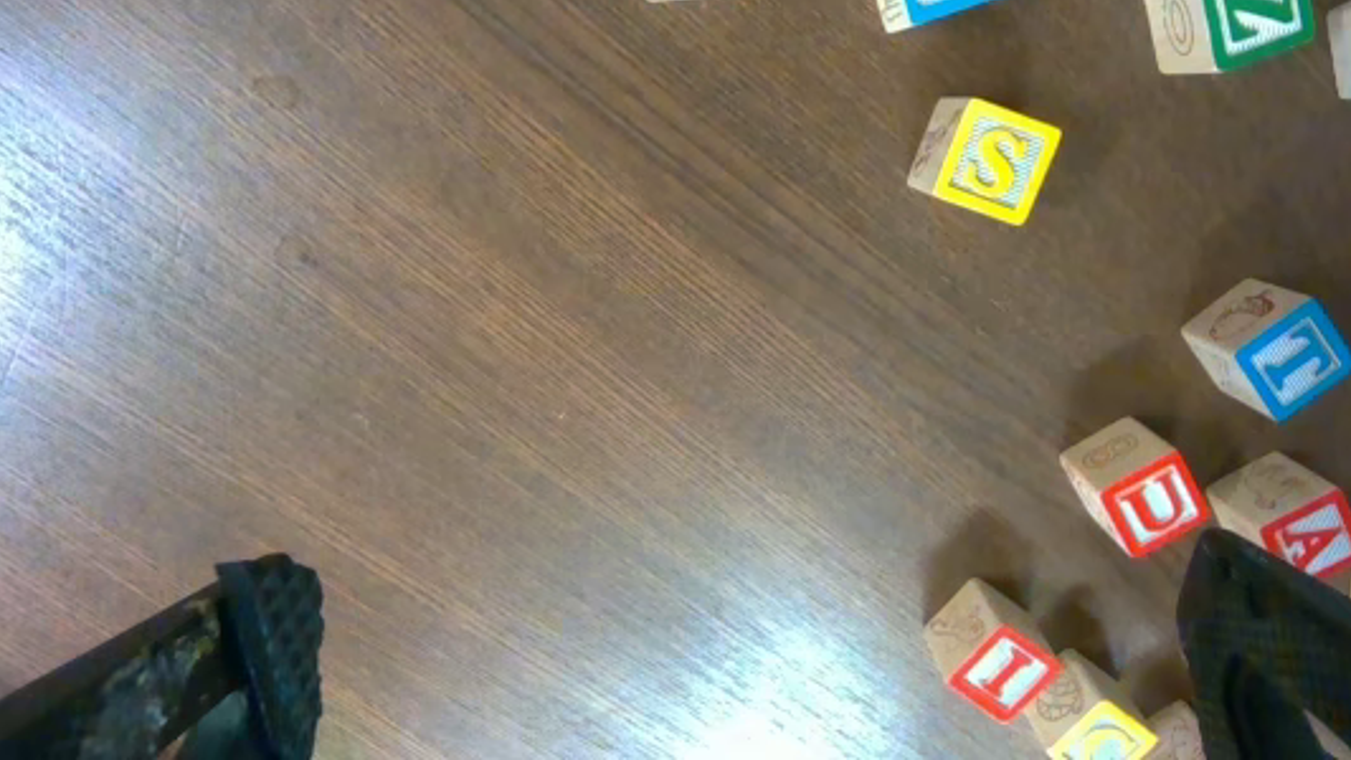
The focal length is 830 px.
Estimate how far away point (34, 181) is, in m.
0.26
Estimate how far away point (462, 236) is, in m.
0.27
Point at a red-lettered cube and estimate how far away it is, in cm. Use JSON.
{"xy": [1126, 472], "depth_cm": 27.1}
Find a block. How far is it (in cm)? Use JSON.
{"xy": [1228, 8], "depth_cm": 23.3}
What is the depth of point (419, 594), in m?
0.30
